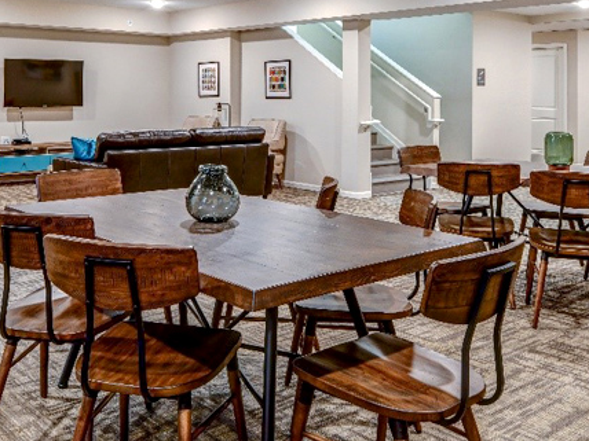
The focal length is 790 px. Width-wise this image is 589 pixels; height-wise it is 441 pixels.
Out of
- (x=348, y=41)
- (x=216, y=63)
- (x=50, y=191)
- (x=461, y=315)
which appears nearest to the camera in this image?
(x=461, y=315)

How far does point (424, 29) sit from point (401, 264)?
30.0ft

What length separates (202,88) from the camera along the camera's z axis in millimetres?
10888

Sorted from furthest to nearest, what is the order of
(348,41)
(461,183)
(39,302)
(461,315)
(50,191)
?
(348,41), (461,183), (50,191), (39,302), (461,315)

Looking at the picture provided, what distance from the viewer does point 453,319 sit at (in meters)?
1.86

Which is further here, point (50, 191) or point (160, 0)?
point (160, 0)

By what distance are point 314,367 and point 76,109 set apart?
9.41 meters

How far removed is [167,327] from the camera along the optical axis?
236 centimetres

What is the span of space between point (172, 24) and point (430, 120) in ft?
12.4

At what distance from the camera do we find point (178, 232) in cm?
255

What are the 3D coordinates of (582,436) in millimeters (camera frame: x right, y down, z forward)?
(962, 723, 2731)

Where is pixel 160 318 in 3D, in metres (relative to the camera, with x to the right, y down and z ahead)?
(-0.65, 0.47, 3.77)

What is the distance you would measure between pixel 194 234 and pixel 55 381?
3.44ft

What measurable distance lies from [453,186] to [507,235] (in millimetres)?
395

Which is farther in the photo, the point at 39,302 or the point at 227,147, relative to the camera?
the point at 227,147

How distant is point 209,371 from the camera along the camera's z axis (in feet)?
6.74

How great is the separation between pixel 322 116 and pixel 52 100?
12.1ft

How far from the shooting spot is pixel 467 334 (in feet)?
6.21

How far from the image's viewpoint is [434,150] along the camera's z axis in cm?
559

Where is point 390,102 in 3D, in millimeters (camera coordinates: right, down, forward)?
(1284, -1606, 10769)

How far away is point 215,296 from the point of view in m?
1.94

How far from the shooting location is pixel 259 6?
30.7ft

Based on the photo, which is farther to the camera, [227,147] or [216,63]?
[216,63]
